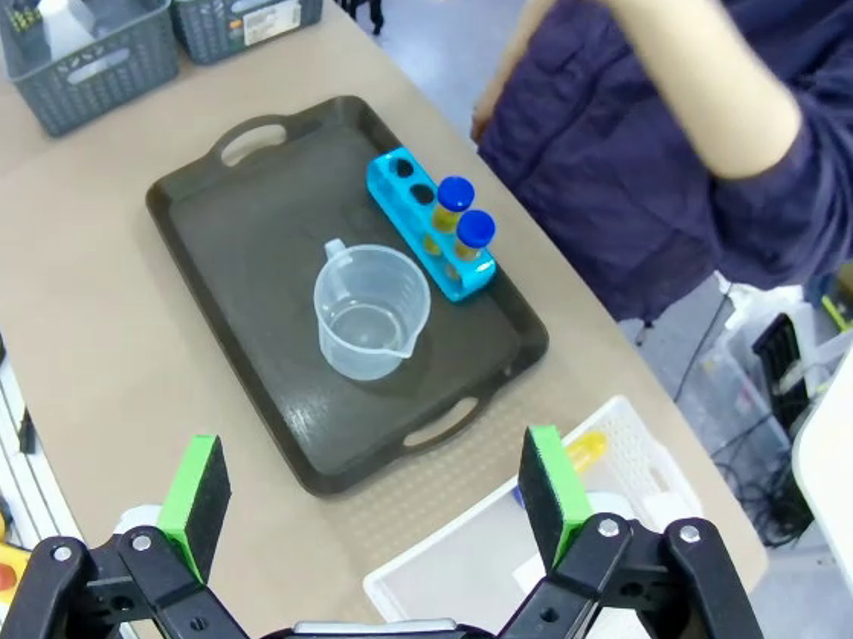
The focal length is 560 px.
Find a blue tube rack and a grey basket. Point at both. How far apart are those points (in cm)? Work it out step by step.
Blue tube rack: at (400, 185), depth ≈ 56.3 cm
Grey basket: at (131, 58), depth ≈ 60.7 cm
Offset in the image plane ≈ 37.2 cm
Depth offset = 60.7 - 56.3 = 4.4 cm
Total distance = sqrt(offset in the image plane^2 + depth offset^2) = sqrt(37.2^2 + 4.4^2) = 37.5 cm
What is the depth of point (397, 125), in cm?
67.2
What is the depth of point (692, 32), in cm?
26.1
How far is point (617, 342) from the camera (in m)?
0.57
